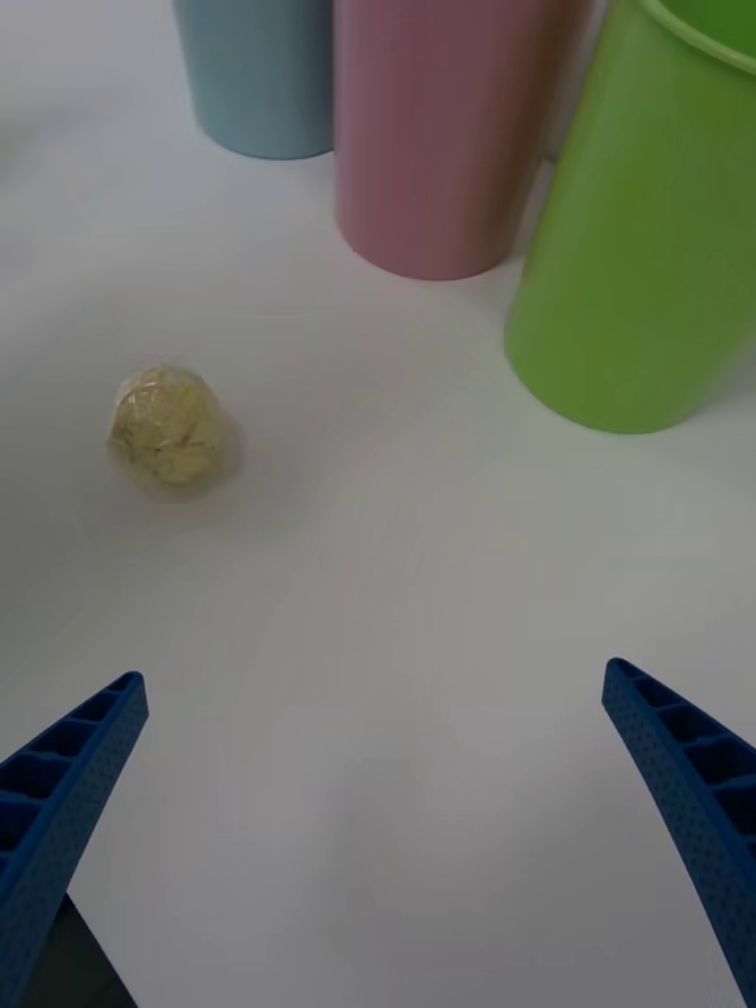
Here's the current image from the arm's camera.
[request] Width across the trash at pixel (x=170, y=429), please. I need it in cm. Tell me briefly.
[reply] 6.1 centimeters, roughly.
